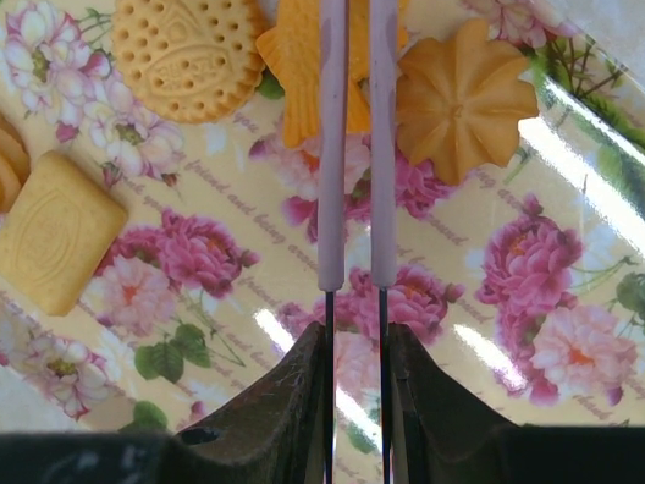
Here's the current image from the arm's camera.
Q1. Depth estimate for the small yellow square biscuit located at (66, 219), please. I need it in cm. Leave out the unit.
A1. 18.2

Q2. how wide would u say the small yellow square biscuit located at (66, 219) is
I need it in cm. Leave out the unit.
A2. 3.6

